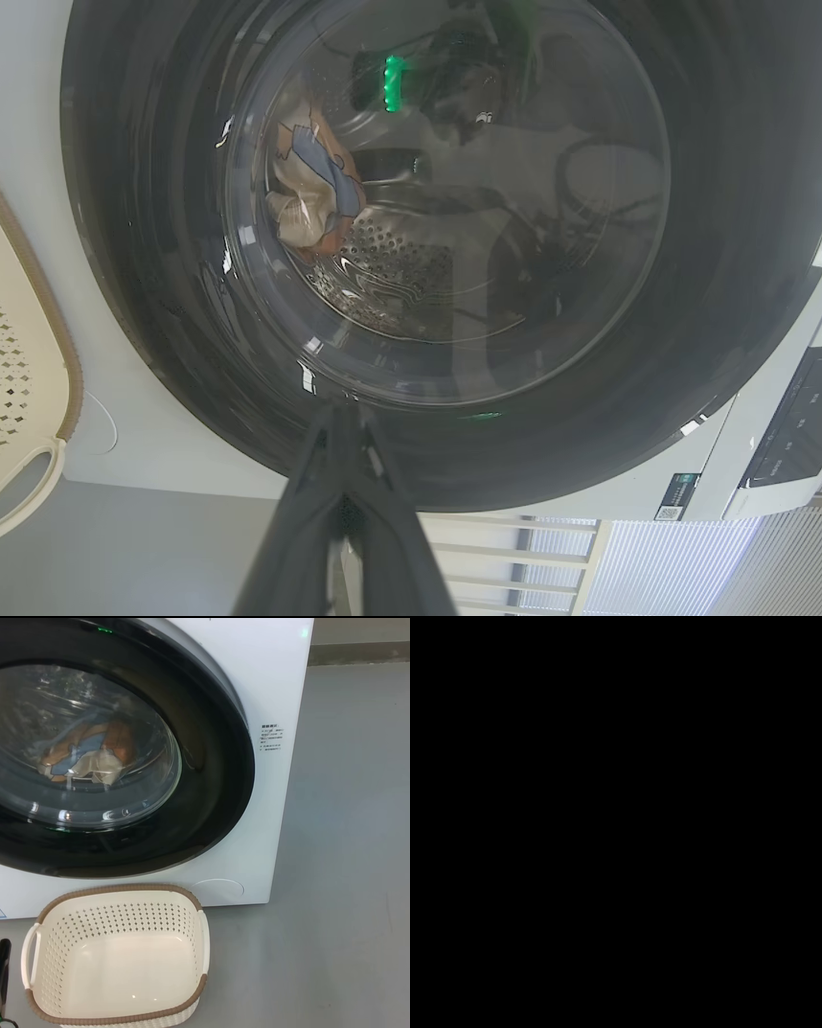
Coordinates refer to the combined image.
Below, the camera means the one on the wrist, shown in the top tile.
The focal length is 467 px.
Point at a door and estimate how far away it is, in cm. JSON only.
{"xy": [749, 288], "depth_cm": 25.1}
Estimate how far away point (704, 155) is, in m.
0.248
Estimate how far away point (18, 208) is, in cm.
34.4
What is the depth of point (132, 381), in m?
0.421
